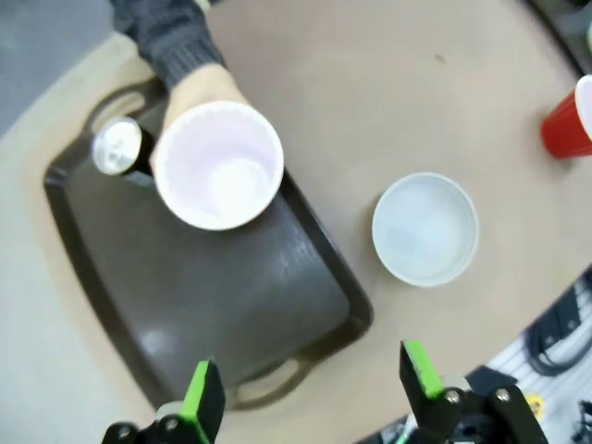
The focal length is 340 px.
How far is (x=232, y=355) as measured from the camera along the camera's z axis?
0.355 meters

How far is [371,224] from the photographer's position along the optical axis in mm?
360

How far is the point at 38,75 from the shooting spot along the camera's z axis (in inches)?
49.41

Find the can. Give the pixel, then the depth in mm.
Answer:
(117,147), 255 mm

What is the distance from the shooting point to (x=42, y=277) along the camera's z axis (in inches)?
14.70

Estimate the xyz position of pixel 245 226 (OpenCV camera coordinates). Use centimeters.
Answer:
(-5.4, -0.1, 36.1)

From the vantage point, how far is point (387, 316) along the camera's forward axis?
13.94 inches

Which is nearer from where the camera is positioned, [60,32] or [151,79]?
[151,79]

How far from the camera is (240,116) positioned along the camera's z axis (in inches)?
10.37

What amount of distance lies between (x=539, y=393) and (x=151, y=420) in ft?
2.232

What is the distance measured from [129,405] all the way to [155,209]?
26.1 centimetres

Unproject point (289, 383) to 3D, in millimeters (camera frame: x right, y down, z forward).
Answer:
(-7, 167, 332)

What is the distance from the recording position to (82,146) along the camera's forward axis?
36.5cm

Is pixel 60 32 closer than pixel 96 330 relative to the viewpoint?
No

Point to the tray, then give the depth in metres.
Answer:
(214, 306), 0.358 metres

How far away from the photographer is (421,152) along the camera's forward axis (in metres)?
0.361

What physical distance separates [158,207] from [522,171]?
44.9cm

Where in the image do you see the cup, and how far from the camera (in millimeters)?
(219, 166), 307 millimeters

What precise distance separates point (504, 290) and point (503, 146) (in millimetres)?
179

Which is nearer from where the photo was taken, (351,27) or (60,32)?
(351,27)
